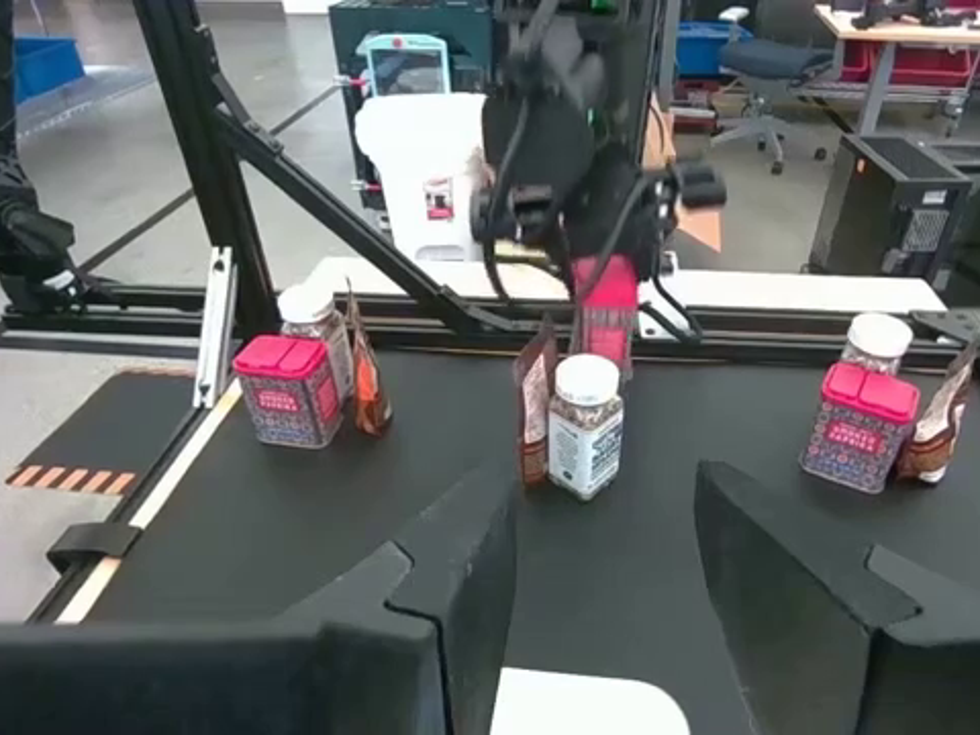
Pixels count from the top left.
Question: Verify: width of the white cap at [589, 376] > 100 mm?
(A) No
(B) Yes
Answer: A

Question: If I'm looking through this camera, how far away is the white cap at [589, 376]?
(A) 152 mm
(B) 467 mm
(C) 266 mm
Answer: B

